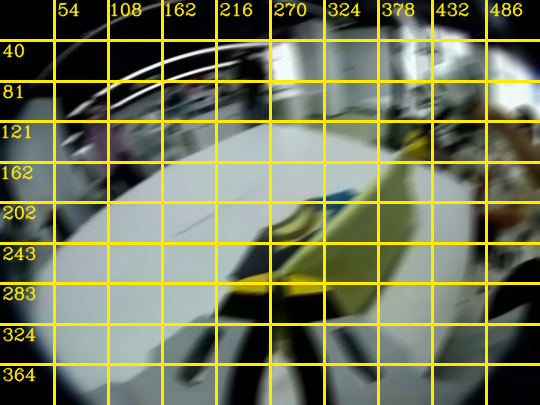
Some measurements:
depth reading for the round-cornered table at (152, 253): 36.6 centimeters
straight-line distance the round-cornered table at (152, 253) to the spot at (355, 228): 46.4 centimeters
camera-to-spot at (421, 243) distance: 26.4 centimeters
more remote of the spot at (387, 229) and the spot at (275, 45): the spot at (275, 45)
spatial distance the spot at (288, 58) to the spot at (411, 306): 572.4 centimeters
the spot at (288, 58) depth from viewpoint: 401.9 centimeters
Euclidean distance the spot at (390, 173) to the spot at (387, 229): 7.1 centimeters
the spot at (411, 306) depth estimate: 18.2 centimeters
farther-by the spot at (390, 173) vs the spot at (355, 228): 4.1 centimeters
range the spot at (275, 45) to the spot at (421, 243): 606.1 centimeters
